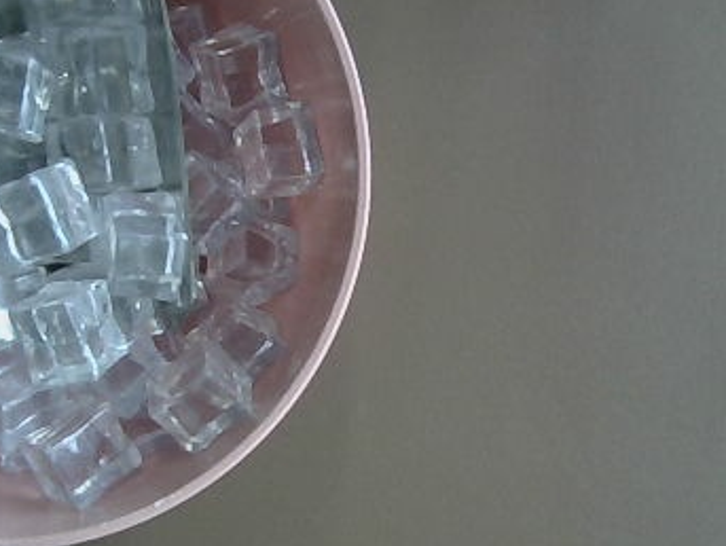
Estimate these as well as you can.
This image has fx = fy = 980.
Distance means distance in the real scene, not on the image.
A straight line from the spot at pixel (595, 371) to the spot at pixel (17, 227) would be 20.9 centimetres long.
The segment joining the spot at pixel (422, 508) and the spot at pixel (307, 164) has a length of 13.6 centimetres.
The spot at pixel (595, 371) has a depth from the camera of 35.9 centimetres.
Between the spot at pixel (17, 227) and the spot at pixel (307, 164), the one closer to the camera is the spot at pixel (17, 227).
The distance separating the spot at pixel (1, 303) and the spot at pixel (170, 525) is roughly 12.3 centimetres.
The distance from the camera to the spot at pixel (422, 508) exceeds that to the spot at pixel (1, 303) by 9.1 centimetres.
